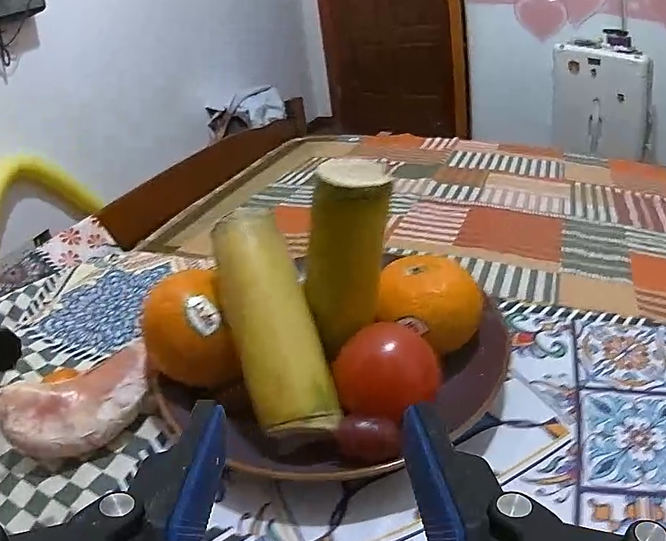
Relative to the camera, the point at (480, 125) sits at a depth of 2.0 meters.
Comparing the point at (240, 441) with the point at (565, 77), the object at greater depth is the point at (565, 77).
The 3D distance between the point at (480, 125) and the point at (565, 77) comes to 0.6 meters.
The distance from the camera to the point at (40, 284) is 0.4 meters.
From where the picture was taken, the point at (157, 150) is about 1.7 meters away.
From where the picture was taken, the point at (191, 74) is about 1.8 meters away.
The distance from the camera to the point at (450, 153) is 1.2 meters.
